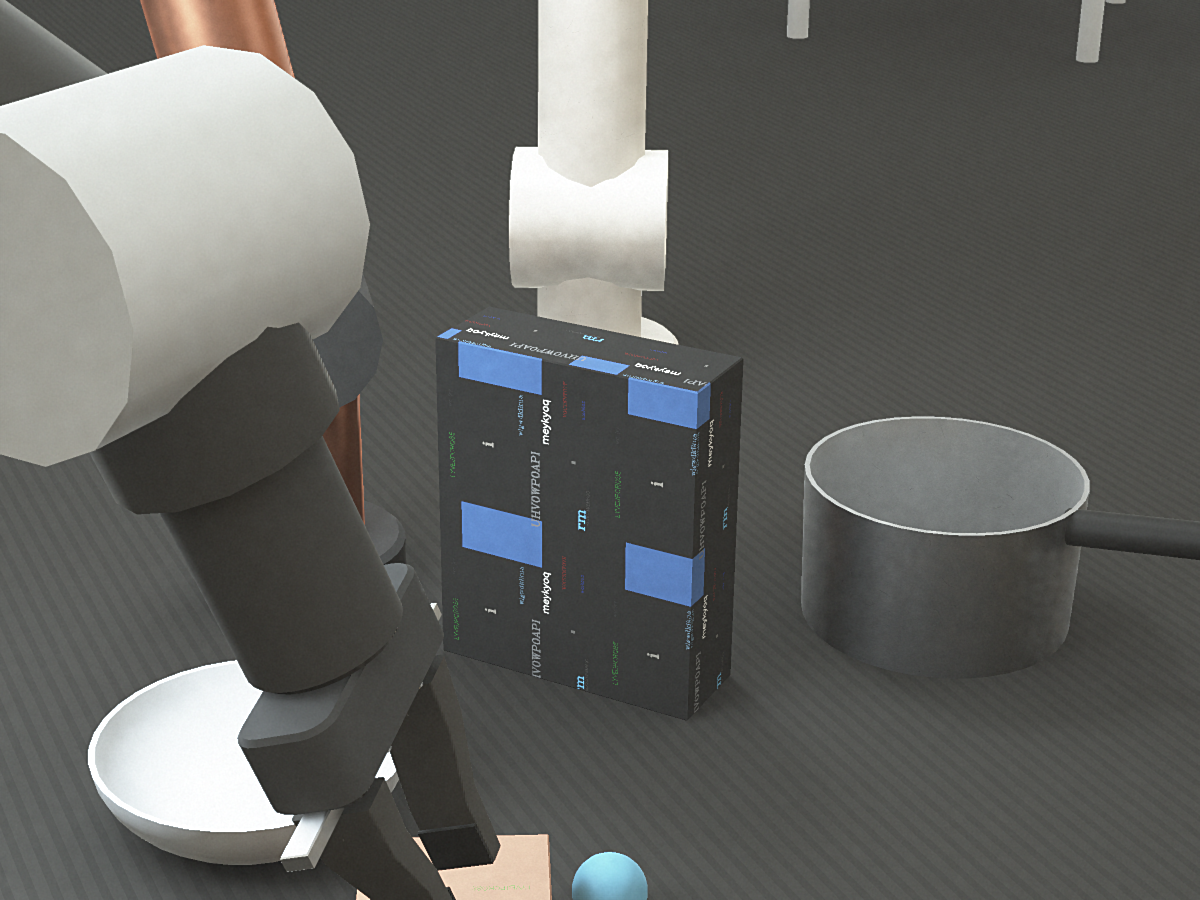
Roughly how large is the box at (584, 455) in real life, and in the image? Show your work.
Physical span ≈ 20.9 cm
Edges: (575, 687), (590, 327)
Span in the image = sqrt((590 - 575)^2 + (687 - 327)^2) = 360 px
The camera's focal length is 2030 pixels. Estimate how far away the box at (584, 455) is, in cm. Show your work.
Depth = focal length * physical span / span in the image = 2030 * 20.9 / 360 = 117.9 cm
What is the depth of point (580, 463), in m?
1.114
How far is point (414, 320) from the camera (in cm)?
172.0
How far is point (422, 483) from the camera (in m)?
1.426
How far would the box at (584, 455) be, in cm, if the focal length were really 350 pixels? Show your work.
Depth = focal length * physical span / span in the image = 350 * 20.9 / 360 = 20.3 cm
